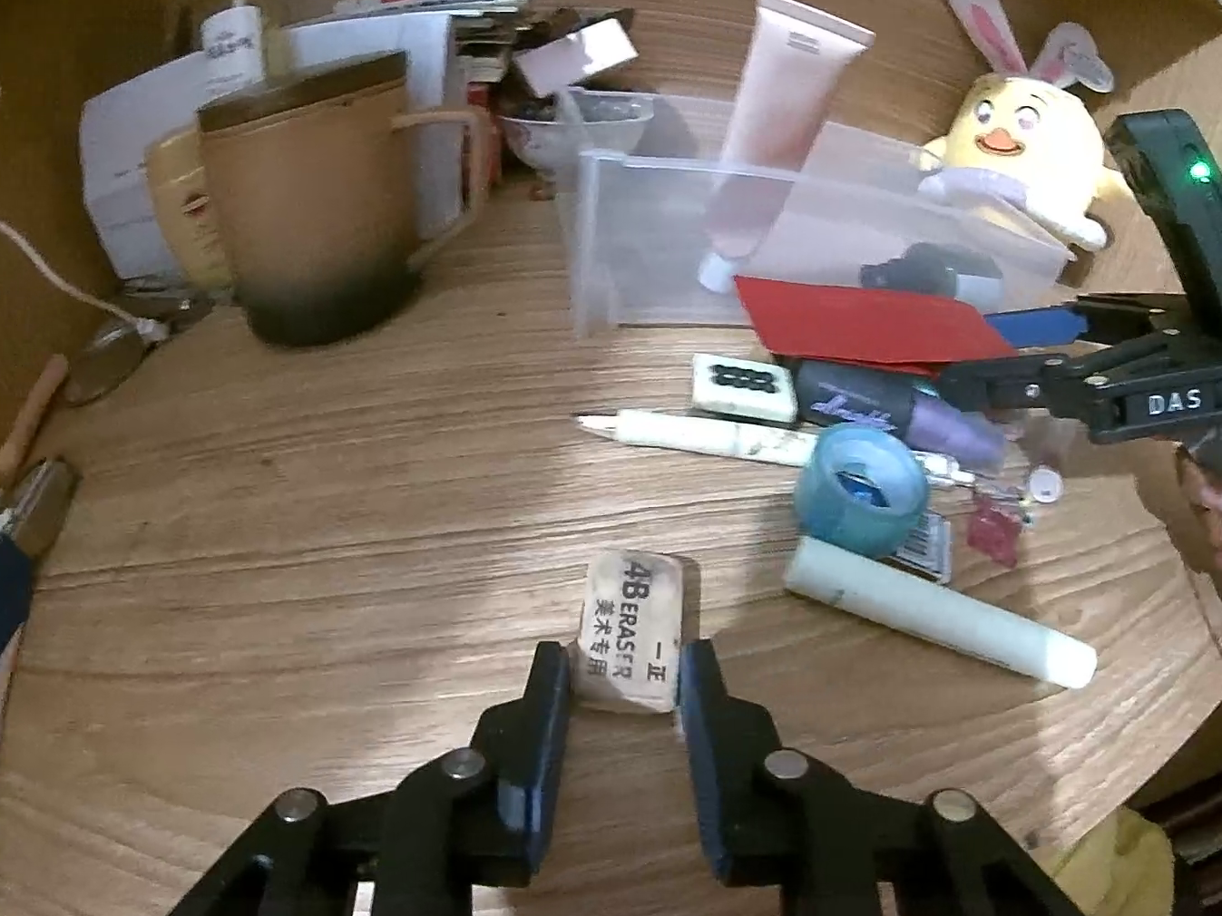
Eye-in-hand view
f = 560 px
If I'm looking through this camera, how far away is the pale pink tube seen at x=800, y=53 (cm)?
11.6 centimetres

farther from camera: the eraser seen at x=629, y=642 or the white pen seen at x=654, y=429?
the white pen

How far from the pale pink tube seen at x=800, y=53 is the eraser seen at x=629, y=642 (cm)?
17.4 centimetres

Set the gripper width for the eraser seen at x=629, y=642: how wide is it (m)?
0.024 metres

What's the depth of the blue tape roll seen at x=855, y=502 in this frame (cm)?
13.9 centimetres

